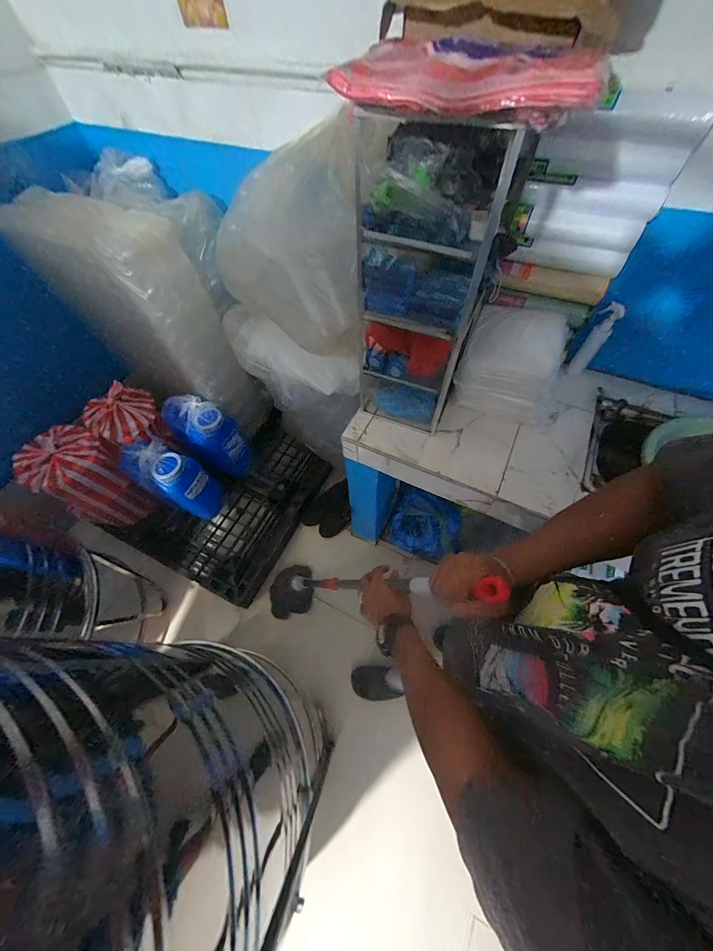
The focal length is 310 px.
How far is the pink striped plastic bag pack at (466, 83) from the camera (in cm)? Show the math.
Endpoints: (325, 75), (604, 92)
Physical span ≈ 35.4 cm
Span in the image = √((604 - 325)² + (92 - 75)²) = 280 px
Distance from the camera = focal length × physical span / span in the image = 310 × 35.4 / 280 = 39.2 cm
